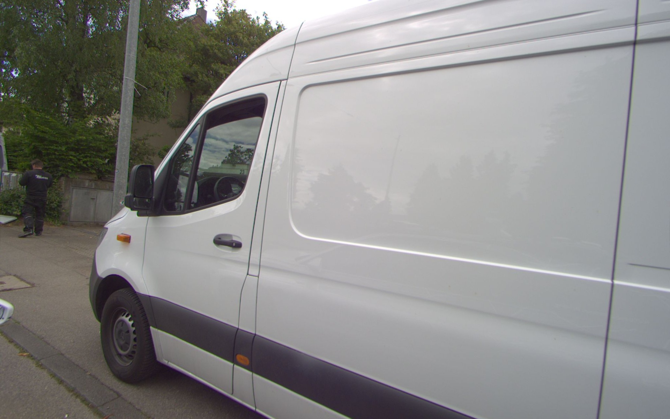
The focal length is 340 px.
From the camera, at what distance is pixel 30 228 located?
26.0ft

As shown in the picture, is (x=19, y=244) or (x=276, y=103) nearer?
(x=276, y=103)

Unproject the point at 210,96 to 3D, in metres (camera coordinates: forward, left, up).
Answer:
(2.23, 0.82, 0.76)

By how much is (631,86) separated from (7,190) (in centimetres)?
1472

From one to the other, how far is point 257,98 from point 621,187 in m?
1.79

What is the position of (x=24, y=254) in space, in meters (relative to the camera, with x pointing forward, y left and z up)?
(6.41, 5.81, -0.63)

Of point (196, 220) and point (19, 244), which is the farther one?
point (19, 244)

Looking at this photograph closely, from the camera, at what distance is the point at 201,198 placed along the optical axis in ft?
7.11

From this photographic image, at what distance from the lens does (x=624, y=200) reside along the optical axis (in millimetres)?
1145

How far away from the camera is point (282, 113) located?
190 cm

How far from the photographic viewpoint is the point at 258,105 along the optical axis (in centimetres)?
220

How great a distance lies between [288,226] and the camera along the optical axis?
1836 millimetres

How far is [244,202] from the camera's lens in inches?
78.1

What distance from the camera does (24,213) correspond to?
7.95 metres

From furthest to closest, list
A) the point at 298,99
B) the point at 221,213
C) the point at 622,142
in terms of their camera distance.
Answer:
the point at 221,213 → the point at 298,99 → the point at 622,142

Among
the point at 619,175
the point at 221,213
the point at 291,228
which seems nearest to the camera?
the point at 619,175

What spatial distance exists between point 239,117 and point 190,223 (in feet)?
2.67

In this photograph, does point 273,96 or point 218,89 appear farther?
point 218,89

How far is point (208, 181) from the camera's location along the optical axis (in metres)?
2.32

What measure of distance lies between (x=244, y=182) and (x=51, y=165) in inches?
458

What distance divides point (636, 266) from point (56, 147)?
43.4 feet

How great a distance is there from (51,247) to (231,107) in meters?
7.48

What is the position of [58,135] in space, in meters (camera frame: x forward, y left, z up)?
(10.70, 8.63, 2.49)
